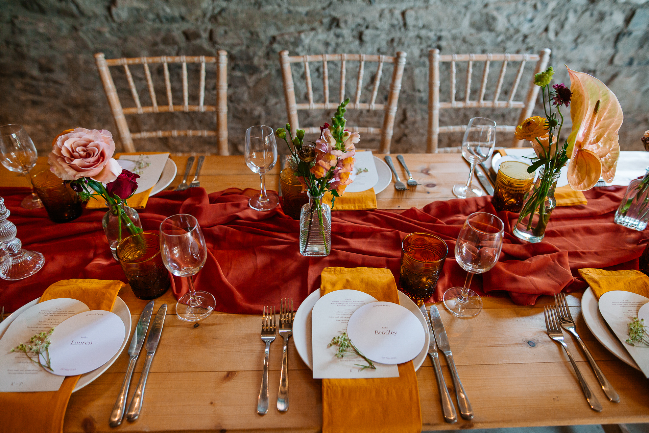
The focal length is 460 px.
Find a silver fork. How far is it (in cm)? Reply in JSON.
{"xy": [285, 336], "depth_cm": 79.4}
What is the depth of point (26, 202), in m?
1.091
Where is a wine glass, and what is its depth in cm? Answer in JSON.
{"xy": [186, 263], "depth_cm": 80.7}
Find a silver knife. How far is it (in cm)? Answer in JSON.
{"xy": [131, 363], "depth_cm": 74.8}
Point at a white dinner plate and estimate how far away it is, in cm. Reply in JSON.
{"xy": [306, 333], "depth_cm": 79.1}
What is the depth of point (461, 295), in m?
0.881
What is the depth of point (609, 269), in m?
0.950
